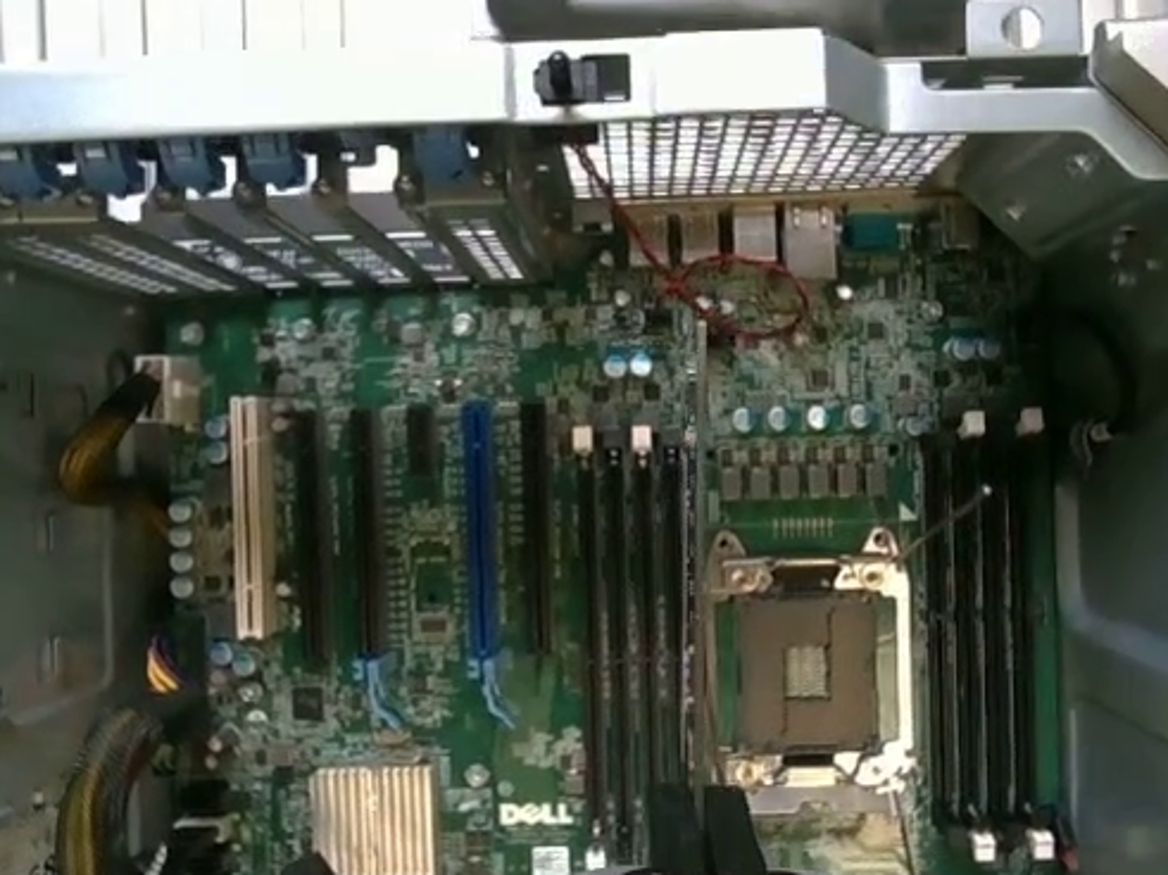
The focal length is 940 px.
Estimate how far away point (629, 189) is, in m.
0.30
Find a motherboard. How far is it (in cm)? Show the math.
Location: (531, 555)
Edge pixels: (169, 583), (1049, 559)
Size in pixels = sqrt((1049 - 169)^2 + (583 - 559)^2) = 880 px
Physical size ≈ 31.8 cm
Distance from the camera = focal length * physical size / size in pixels = 940 * 31.8 / 880 = 34.0 cm
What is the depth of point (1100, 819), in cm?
31.3
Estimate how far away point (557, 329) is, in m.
0.34
